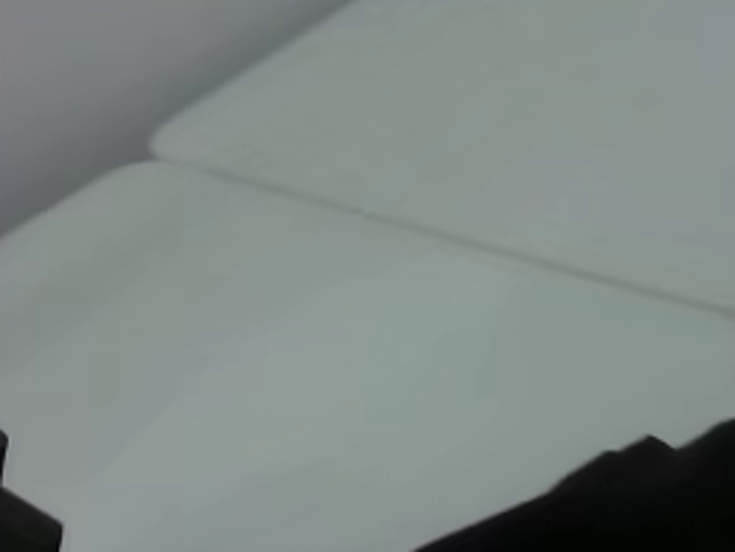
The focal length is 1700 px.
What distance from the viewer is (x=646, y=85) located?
0.753m

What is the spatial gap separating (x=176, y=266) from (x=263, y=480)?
19.2 centimetres

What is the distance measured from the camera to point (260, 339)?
2.233ft

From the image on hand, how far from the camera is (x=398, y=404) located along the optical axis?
0.606 metres

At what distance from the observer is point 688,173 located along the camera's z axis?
0.675 meters

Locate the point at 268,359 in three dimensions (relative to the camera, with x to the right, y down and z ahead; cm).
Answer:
(-3.9, 3.3, 66.6)

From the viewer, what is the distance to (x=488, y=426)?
57.5 centimetres

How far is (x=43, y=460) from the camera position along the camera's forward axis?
656mm

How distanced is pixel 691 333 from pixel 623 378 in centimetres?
2.9

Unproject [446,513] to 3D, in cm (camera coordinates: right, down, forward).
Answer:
(2.5, 7.6, 54.0)

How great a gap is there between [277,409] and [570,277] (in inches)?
4.74

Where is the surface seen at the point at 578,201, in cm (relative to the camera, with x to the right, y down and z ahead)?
(8.5, -3.0, 68.6)

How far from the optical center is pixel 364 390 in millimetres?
621

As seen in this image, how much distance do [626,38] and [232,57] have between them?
0.812ft

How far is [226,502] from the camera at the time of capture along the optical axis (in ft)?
1.931

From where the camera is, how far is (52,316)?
2.501ft
